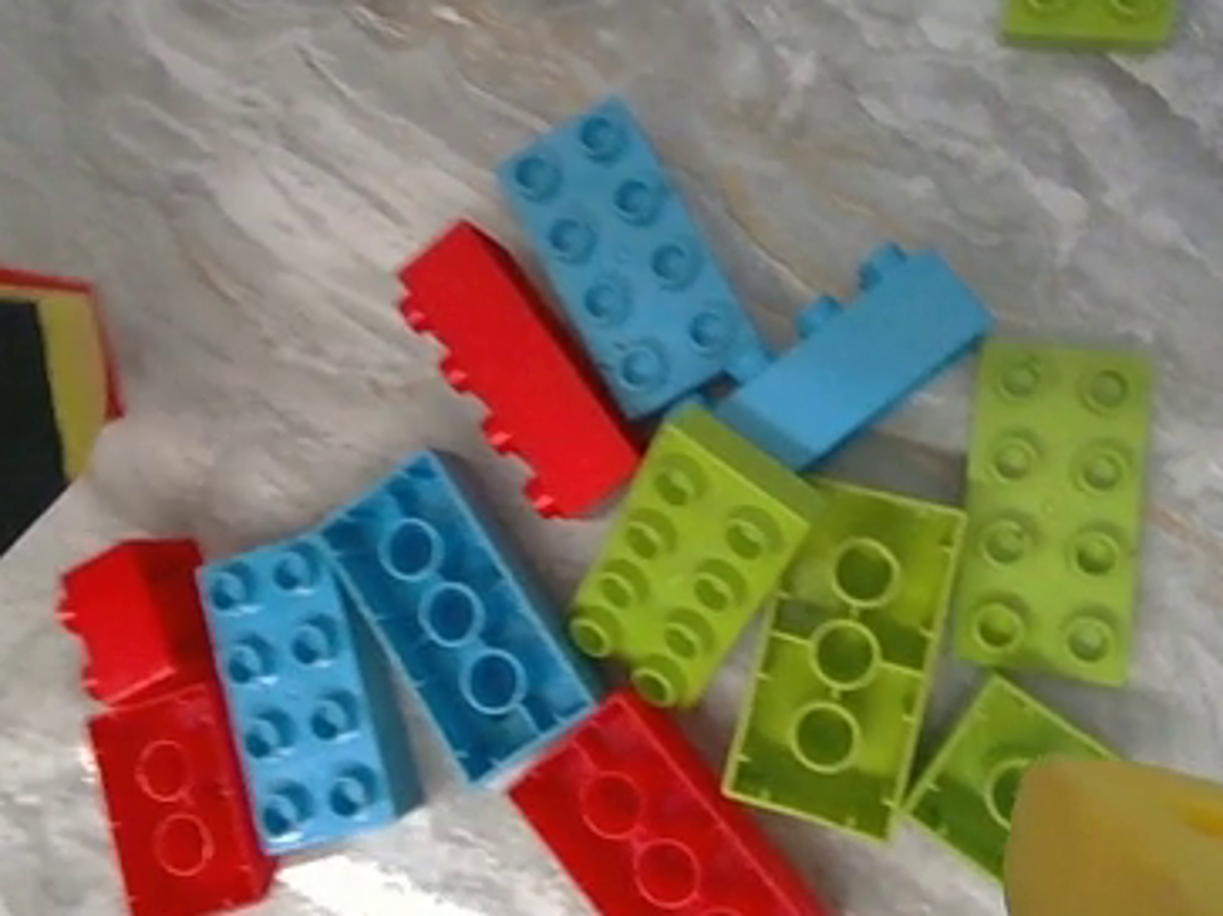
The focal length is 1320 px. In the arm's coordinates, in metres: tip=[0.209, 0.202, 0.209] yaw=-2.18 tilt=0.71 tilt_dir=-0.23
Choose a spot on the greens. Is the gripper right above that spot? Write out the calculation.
Greens: at (1056, 516)
Spot straight below the gripper: (759, 688)
Error right in the picture ≈ 0.057 m
Error up in the picture ≈ 0.031 m
Picture right, in the arm's axes = (cos(yaw), sin(yaw)) = (cos(-2.18), sin(-2.18)) = (-0.572, -0.820)
Picture up, in the arm's axes = (-sin(yaw), cos(yaw)) = (0.820, -0.572)
Move = error right · picture right + error up · picture up = 0.057 · (-0.572, -0.820) + 0.031 · (0.820, -0.572) = (-0.007, -0.064) m
Target = tip + move = (0.209, 0.202) + (-0.007, -0.064) = (0.202, 0.138) m
Distance to move = √((-0.007)² + (-0.064)²) = 0.064 m
Lined up (within 0.02 m)? 0.064 ≥ 0.02, so no
